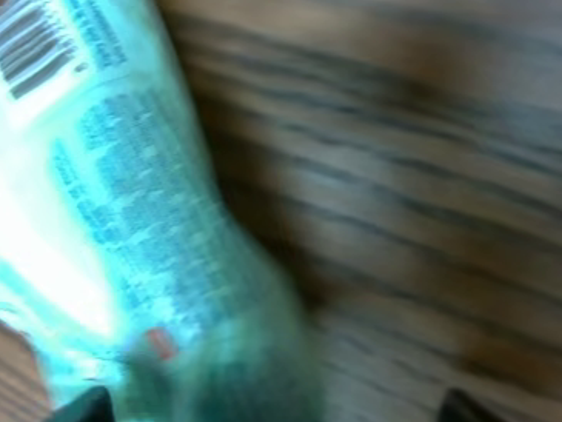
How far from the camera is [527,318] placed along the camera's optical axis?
0.334ft

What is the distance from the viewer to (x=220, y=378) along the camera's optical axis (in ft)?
0.30

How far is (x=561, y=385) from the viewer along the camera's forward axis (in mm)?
102

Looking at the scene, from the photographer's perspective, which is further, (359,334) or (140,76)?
(359,334)

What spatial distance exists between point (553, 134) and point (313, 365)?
68 millimetres

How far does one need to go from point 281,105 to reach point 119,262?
48 mm

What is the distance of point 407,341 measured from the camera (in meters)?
0.11

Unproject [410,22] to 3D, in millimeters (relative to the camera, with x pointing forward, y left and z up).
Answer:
(100, -25, 37)

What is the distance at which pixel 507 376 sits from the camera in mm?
104

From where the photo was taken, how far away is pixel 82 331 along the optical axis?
0.09 meters

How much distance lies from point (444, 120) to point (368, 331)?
48 millimetres

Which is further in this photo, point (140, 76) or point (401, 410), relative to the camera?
point (401, 410)

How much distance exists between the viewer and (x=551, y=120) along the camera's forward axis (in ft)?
0.31

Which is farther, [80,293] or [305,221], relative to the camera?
[305,221]

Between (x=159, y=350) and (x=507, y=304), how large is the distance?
2.76 inches

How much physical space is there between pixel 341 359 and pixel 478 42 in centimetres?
7.2

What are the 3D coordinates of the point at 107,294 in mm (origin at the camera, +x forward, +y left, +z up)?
(87, 31, -15)

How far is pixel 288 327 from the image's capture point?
3.98 inches

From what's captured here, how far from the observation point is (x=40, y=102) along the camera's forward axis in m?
0.09

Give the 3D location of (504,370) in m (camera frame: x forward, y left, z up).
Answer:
(0.104, -0.047, -0.034)

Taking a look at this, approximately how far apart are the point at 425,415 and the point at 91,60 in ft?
0.33
